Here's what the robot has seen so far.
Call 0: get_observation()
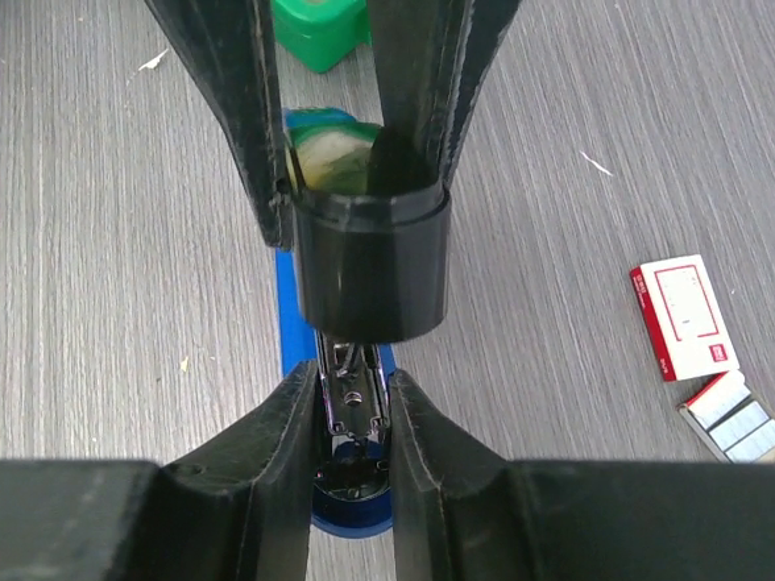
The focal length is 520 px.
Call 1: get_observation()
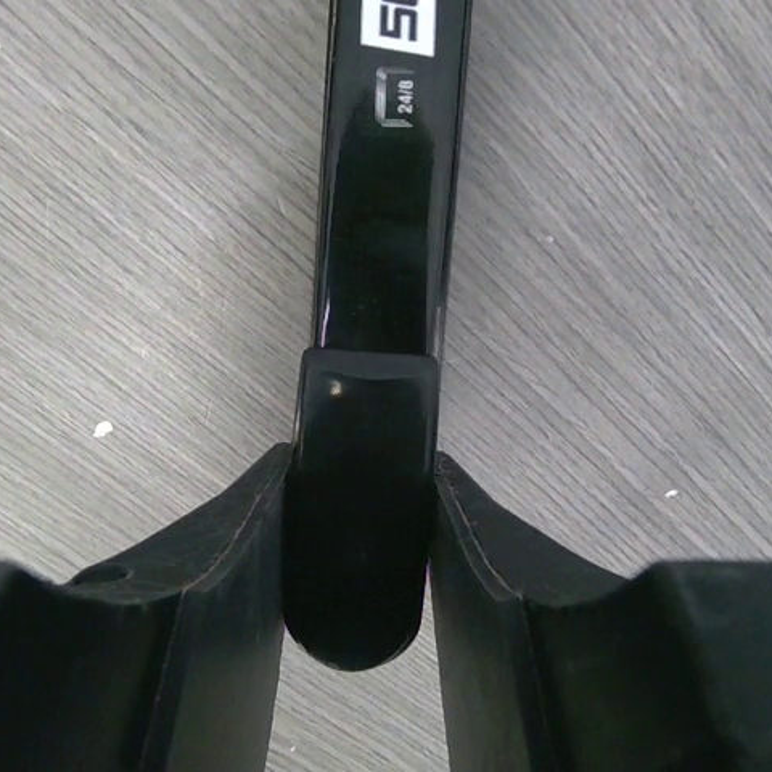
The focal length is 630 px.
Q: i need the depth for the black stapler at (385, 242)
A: About 11.7 cm from the camera.
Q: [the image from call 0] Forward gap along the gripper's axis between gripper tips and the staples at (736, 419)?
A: Around 5.6 cm forward.
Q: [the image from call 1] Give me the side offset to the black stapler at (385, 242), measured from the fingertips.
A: 0.5 cm right, approximately.
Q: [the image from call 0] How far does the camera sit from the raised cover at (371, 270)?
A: Approximately 8.1 cm.
